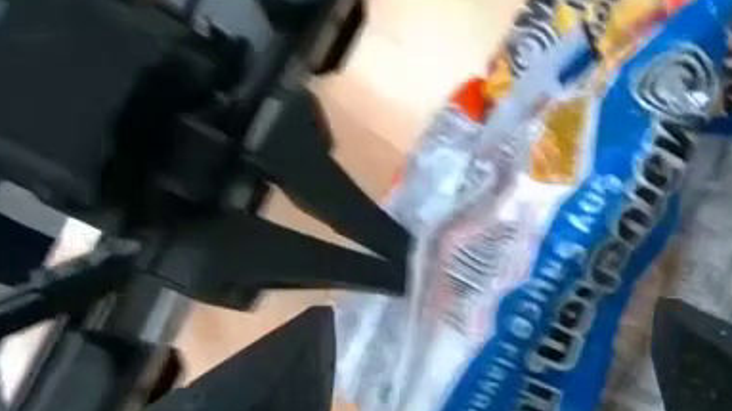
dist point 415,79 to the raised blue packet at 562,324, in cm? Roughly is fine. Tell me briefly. Taking depth into account, point 415,79 and the raised blue packet at 562,324 are 20 cm apart.
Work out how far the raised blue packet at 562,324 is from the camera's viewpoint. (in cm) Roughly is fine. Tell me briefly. The raised blue packet at 562,324 lies at roughly 14 cm from the camera.
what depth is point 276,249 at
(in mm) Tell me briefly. Along the camera's viewing axis, point 276,249 is 196 mm out.
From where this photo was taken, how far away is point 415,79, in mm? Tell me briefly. From the lens, point 415,79 is about 314 mm away.
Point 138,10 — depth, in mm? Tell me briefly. Measured from the camera, point 138,10 is 159 mm away.
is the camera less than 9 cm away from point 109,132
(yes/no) no
